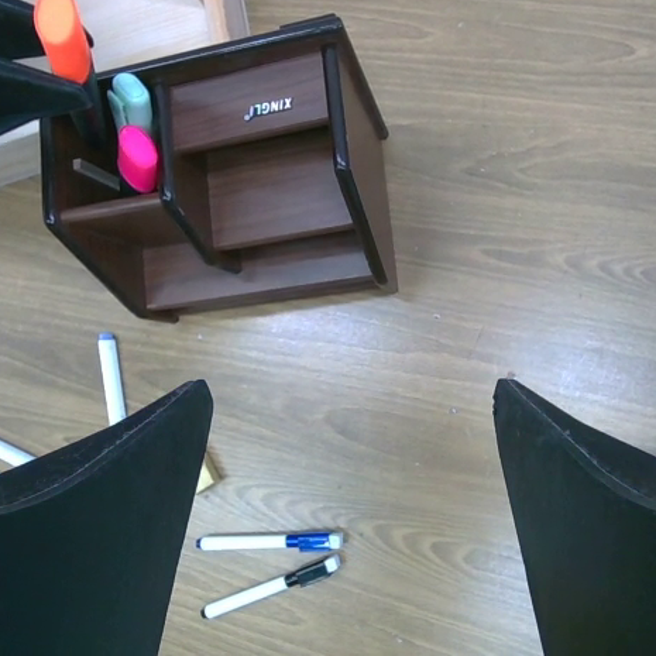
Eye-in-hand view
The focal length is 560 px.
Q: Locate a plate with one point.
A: There isn't a plate in this view.
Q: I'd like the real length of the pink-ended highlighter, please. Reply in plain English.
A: The span of the pink-ended highlighter along its longest direction is 1.5 inches.
